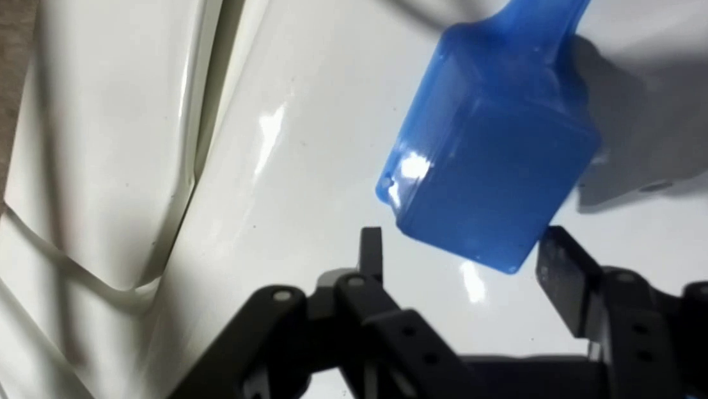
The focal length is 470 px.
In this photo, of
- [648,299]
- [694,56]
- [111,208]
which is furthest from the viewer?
[111,208]

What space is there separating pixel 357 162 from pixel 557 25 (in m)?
0.090

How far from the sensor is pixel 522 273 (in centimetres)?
21.5

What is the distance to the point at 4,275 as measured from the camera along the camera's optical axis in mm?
330

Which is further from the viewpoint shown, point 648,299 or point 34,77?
point 34,77

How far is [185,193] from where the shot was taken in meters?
0.233

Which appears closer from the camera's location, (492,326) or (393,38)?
(393,38)

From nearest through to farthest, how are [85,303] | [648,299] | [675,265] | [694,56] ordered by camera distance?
[648,299], [694,56], [675,265], [85,303]

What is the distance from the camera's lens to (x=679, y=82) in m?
0.170

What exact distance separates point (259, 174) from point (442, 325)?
0.381 feet

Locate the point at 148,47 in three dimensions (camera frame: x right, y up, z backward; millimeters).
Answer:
(-90, 67, -211)

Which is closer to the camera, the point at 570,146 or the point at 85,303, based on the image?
the point at 570,146

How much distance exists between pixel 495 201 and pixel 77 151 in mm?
220

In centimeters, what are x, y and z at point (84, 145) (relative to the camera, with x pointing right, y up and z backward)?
(-13.9, 2.8, -25.0)

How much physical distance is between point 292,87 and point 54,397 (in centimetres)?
27.3

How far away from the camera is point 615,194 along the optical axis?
192 mm

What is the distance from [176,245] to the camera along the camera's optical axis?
232 millimetres

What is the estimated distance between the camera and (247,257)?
0.727 ft

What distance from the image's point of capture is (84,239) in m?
0.270

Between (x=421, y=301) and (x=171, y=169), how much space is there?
13.5 centimetres

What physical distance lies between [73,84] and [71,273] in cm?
11.2

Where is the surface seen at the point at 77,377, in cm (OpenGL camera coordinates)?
(-17.2, -11.1, -30.3)

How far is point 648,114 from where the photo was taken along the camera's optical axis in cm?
17.6
